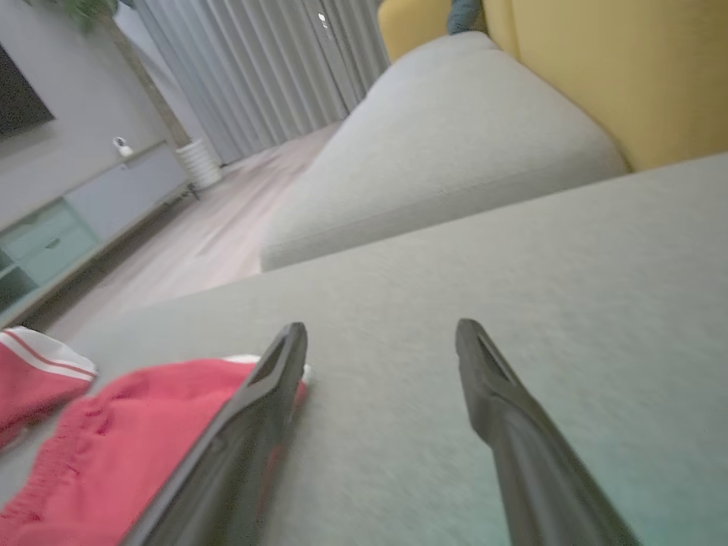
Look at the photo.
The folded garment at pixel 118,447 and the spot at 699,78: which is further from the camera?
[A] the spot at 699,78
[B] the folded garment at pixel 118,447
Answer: A
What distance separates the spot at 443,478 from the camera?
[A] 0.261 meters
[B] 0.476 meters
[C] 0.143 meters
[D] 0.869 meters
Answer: C
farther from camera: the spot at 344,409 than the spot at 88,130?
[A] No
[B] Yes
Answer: A
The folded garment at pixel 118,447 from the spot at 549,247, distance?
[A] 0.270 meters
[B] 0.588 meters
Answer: A
